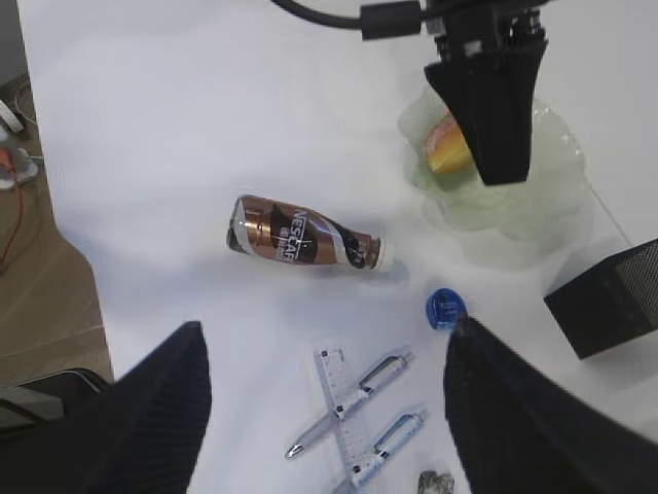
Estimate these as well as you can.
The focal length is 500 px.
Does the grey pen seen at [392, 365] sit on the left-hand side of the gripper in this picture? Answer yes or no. No.
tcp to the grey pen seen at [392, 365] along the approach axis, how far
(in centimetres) 28.2 cm.
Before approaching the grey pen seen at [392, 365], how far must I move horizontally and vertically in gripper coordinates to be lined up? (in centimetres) Right by 6.7 cm, then down by 24.5 cm.
